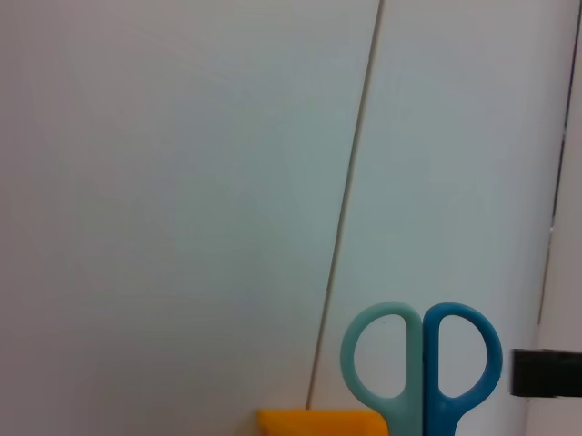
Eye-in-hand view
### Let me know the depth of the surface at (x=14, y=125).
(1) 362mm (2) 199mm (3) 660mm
1

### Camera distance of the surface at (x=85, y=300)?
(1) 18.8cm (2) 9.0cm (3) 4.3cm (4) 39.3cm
4

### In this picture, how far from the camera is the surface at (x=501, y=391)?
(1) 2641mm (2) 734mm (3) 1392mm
2

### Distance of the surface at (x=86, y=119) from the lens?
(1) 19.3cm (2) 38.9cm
2

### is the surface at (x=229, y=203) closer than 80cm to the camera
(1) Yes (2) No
1

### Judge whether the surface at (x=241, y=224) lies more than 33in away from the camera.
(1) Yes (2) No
2

